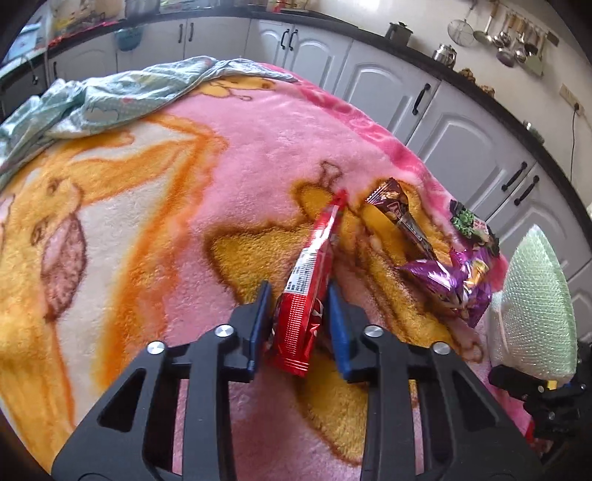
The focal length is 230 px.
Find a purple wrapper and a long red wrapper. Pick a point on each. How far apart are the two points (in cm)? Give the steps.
Purple wrapper: pixel (444, 285), depth ≈ 13.2 cm
Long red wrapper: pixel (311, 266), depth ≈ 11.7 cm
Difference across the image ≈ 9.7 cm
Depth difference = 13.2 − 11.7 = 1.5 cm
Total distance = √(difference across the image² + depth difference²) = √(9.7² + 1.5²) = 9.8 cm
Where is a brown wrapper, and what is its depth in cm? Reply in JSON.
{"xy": [400, 215], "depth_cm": 16.4}
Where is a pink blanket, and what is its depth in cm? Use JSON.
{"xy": [259, 148], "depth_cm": 19.8}
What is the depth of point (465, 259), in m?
0.158
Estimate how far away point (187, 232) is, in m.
0.129
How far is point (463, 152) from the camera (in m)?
0.552
